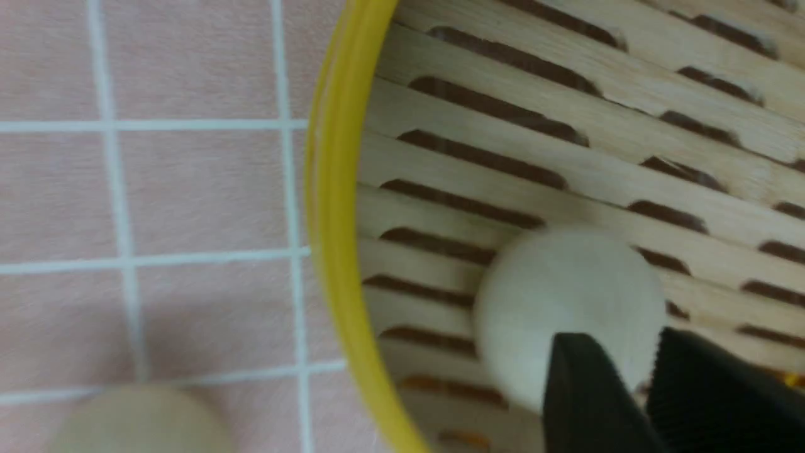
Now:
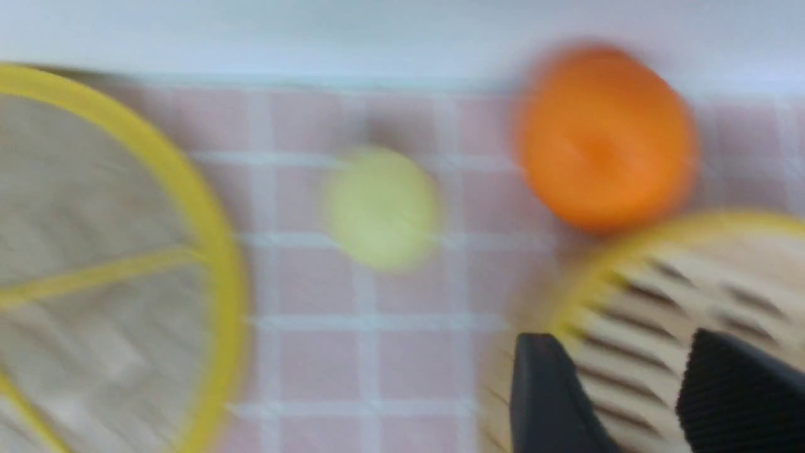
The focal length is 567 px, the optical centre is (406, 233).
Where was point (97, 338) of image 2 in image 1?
out of view
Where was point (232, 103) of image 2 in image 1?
out of view
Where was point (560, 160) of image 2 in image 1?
out of view
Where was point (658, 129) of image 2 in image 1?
out of view
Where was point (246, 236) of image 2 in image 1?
out of view
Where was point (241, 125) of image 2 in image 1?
out of view
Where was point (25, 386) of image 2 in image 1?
out of view
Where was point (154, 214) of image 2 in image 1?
out of view
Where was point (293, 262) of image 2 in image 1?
out of view
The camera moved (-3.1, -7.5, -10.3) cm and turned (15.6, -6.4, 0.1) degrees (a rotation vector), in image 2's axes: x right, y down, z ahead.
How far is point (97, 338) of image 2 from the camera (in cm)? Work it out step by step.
Same point in image 1: out of view, so can't triangulate
Depth by eye ≈ 23.6 cm
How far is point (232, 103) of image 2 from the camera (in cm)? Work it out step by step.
Same point in image 1: out of view, so can't triangulate
Depth by eye ≈ 27.4 cm
